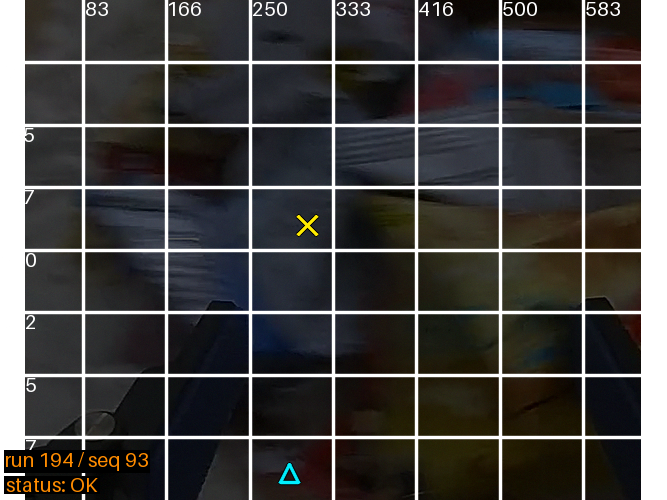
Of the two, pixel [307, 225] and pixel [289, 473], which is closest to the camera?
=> pixel [307, 225]
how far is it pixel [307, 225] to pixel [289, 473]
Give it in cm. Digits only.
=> 9.5
